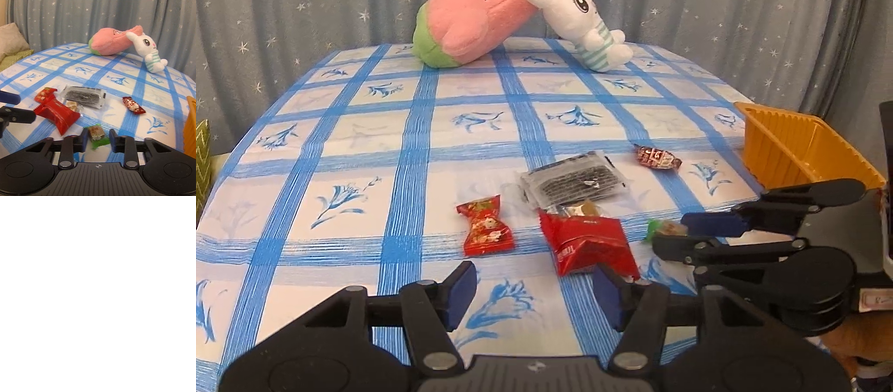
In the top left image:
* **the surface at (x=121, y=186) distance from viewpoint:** 0.04 m
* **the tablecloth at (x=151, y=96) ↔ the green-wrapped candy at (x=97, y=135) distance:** 0.19 m
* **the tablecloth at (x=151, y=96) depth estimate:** 0.26 m
